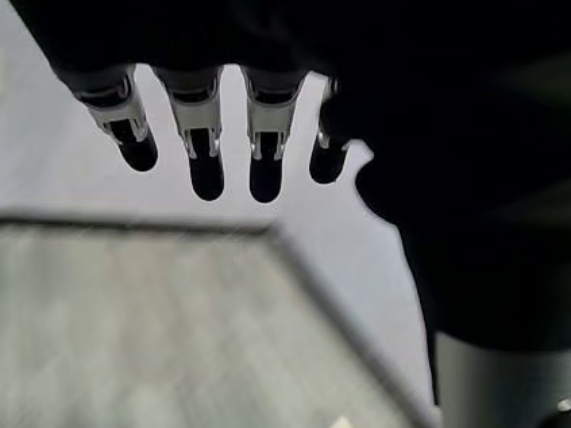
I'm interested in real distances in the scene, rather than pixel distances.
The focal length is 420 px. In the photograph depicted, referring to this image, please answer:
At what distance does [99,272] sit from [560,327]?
0.863m

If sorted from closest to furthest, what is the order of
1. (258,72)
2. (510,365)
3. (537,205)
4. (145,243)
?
(537,205) < (510,365) < (258,72) < (145,243)

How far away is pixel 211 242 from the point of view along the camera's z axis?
1076 mm

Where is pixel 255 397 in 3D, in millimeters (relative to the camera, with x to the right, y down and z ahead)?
(-53, 332, 727)

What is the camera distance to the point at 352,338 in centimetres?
98.0

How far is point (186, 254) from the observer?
99.0cm

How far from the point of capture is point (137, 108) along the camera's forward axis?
174 mm

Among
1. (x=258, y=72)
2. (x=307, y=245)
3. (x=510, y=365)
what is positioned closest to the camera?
(x=510, y=365)

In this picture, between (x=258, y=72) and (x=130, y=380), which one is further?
(x=130, y=380)

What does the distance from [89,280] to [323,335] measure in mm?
518

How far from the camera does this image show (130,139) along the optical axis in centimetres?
18.5

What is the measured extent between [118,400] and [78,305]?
0.683 ft

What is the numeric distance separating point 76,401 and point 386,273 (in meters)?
0.657

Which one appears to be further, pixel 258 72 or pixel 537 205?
pixel 258 72

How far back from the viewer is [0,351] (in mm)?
607

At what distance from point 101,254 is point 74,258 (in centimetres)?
5.5

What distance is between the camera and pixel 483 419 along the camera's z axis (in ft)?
0.356

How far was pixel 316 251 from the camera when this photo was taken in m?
1.161

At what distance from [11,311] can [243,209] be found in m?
0.582

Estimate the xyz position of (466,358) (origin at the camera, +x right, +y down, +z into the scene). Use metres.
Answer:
(0.044, 0.036, 0.102)

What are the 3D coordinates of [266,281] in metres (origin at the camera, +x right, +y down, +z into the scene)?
(-0.047, 0.169, 1.034)

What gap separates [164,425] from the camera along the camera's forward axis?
61.2cm

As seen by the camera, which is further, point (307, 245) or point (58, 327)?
point (307, 245)
